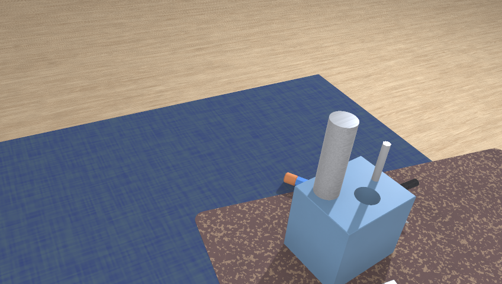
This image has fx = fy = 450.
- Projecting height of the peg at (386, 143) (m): 0.04
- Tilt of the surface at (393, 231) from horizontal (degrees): 90
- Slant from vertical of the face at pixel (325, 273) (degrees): 0
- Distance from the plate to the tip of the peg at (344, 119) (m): 0.07
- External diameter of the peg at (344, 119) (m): 0.02
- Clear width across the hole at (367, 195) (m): 0.02
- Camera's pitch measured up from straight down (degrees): 53
